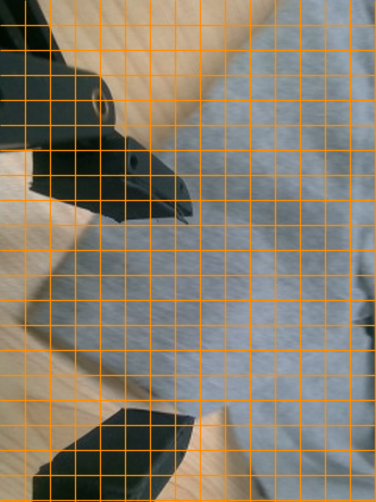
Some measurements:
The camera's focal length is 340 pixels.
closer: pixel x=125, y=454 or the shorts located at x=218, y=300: Pixel x=125, y=454
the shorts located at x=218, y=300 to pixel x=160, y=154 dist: 6.4 cm
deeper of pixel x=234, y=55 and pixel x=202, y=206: Pixel x=234, y=55
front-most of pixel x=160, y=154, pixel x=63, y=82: Pixel x=63, y=82
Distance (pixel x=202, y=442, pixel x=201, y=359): 5.4 cm
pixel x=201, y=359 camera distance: 12.9 cm
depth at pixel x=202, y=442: 15.3 cm
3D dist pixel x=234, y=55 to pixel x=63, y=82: 15.5 cm
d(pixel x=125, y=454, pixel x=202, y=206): 9.9 cm
